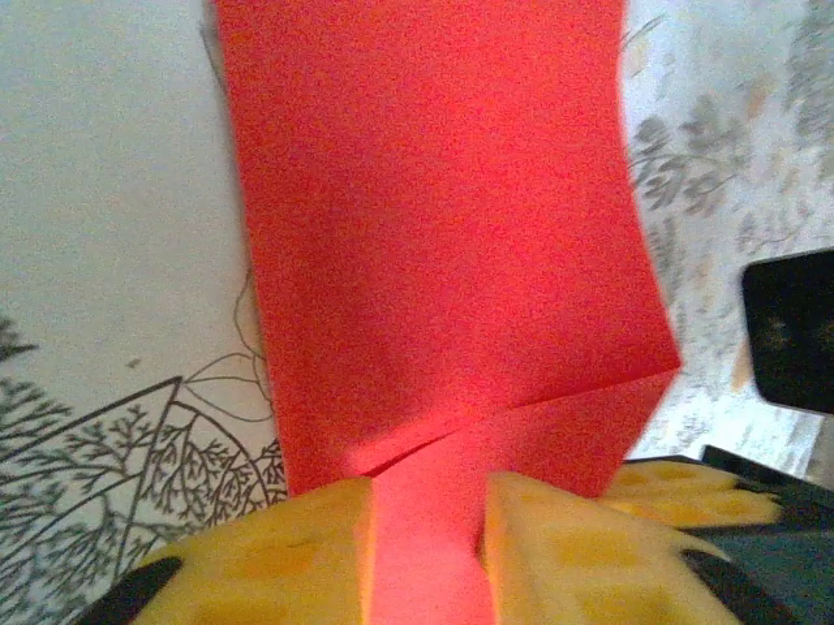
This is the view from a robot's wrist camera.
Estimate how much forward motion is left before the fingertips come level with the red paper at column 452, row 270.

2.6 cm

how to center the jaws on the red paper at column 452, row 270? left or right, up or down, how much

Right 0.4 cm and up 3.5 cm

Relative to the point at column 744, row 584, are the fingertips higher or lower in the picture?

Higher

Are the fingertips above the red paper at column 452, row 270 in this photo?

No

